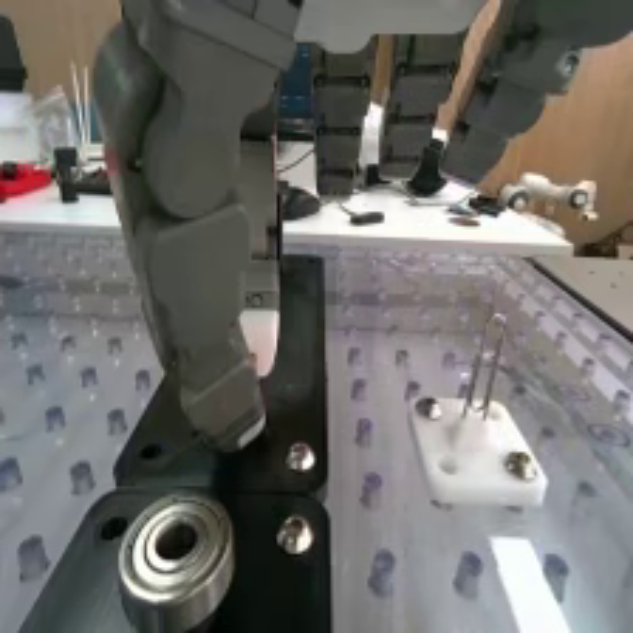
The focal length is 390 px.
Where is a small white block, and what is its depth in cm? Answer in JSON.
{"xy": [462, 459], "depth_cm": 13.0}
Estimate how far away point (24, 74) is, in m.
1.118
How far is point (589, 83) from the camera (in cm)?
228.2
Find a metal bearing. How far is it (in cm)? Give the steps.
Pixel: (176, 563)
Endpoints: (120, 563), (233, 563)
Size in the image = 233 - 120 = 113 px
Actual size ≈ 2.2 cm
Depth = focal length × actual size / size in the image = 390 × 2.2 / 113 = 7.6 cm
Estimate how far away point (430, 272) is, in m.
0.299
